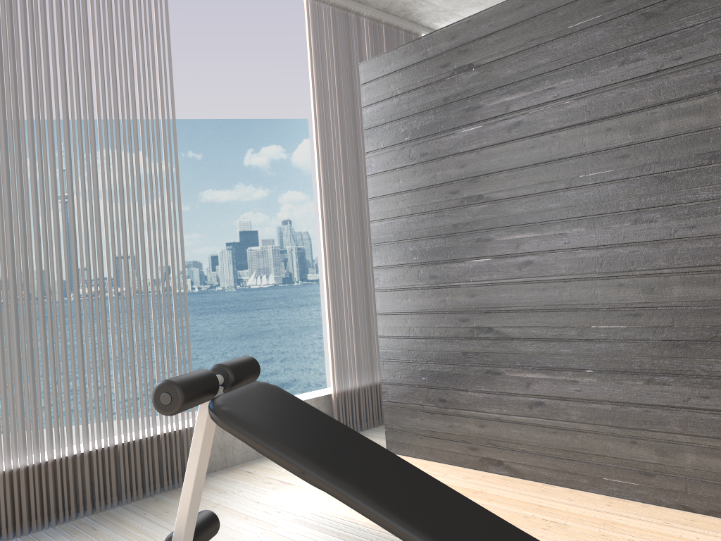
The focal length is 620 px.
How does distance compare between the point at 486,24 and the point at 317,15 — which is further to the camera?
the point at 317,15

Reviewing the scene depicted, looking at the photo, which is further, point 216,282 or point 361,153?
point 216,282

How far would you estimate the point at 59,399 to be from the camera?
268 cm

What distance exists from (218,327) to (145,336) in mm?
3535

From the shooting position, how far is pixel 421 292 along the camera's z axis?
3192 millimetres

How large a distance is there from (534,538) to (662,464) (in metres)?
1.10

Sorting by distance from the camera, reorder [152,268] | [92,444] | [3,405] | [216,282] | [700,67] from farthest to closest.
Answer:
[216,282] > [152,268] > [92,444] > [3,405] > [700,67]

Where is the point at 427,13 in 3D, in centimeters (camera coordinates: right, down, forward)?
(46, -178, 434)

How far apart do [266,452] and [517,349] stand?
1.69 metres

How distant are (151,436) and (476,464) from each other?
1.58 metres

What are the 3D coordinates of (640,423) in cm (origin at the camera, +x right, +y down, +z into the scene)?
(109, 59, 243)

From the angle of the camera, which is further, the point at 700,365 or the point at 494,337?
the point at 494,337

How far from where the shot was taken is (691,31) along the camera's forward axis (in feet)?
7.38

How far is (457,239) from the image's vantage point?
9.91 feet

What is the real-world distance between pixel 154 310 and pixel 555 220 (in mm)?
1898

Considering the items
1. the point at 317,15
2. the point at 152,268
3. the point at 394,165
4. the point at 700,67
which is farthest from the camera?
the point at 317,15

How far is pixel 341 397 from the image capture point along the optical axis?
3.83 m

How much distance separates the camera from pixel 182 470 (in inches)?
124

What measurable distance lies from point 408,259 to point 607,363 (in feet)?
3.70

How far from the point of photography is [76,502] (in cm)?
274

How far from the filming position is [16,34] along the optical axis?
265 centimetres

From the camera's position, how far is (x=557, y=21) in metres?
2.61

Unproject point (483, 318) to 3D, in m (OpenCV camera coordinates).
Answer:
(0.58, 0.22, 2.93)
